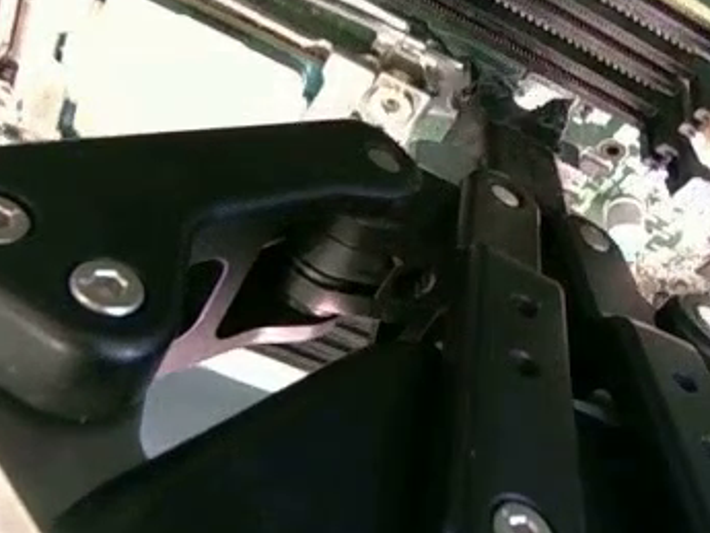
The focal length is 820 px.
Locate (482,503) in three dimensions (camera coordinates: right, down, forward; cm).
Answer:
(1.0, 1.8, 6.4)

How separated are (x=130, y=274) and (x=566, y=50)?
9.4cm

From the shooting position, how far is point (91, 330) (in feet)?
0.232

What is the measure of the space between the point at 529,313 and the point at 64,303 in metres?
0.048

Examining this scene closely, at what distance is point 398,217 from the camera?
0.110 metres

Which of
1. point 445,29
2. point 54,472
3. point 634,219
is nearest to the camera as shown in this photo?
point 54,472

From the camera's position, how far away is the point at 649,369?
8.8 cm

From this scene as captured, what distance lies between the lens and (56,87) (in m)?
0.165

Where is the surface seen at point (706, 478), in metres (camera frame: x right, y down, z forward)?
(0.033, 0.020, 0.075)

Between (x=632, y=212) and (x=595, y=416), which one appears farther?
(x=632, y=212)

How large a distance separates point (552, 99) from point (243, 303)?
77mm

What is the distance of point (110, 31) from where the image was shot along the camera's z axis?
0.150m

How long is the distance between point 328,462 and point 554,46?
0.095 meters

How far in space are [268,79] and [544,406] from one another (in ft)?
0.313

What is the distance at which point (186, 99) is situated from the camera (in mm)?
160

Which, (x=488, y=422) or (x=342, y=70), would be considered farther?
(x=342, y=70)

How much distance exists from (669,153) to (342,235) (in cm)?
6.6

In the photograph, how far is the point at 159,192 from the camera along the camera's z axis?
8.8 centimetres

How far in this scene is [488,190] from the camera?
0.379ft

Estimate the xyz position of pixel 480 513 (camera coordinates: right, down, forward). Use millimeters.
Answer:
(10, 19, 64)

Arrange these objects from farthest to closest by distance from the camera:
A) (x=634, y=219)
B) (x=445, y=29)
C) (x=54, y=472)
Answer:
(x=634, y=219) → (x=445, y=29) → (x=54, y=472)

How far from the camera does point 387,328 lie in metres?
0.111

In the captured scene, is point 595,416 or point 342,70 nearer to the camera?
point 595,416
